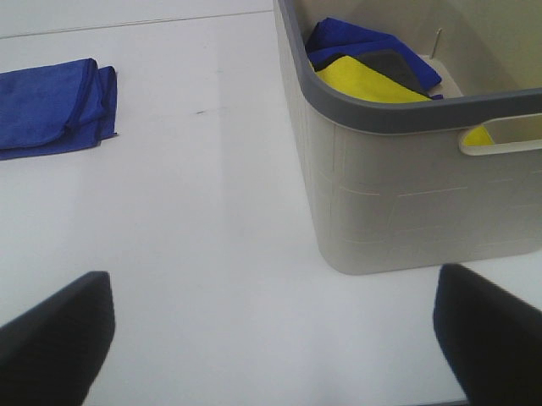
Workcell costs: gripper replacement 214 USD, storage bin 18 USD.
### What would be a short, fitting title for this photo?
Folding Cloths on a Table

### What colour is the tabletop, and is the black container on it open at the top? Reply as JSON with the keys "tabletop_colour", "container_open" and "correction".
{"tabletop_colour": "white", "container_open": true, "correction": "The container is grey-beige with a darker grey rim, not black."}

### Camera-to-yellow cloth at (365, 82) range?
Around 18.1 inches

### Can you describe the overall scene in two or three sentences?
A white tabletop holds a folded dark blue cloth at the left and an open grey-beige bin at the upper right. Inside the bin are blue, yellow and dark grey fabric-like items. Two dark gripper fingers reach in from the lower left and lower right edges of the view.

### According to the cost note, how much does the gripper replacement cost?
214 USD

